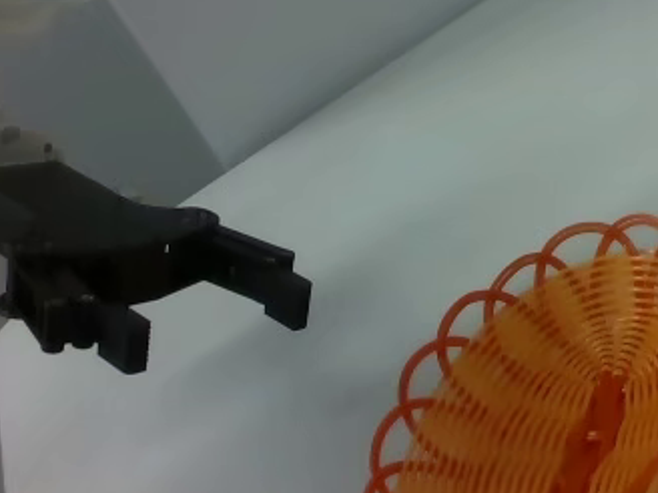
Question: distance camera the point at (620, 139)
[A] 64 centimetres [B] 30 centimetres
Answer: [A] 64 centimetres

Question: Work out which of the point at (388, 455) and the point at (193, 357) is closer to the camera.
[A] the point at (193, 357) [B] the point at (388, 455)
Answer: [B] the point at (388, 455)

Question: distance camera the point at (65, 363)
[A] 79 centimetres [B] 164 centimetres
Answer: [A] 79 centimetres

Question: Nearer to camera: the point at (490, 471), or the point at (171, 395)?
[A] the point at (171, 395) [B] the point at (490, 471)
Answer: [B] the point at (490, 471)

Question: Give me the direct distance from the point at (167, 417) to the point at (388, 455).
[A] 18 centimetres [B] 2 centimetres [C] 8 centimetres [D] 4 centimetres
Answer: [A] 18 centimetres

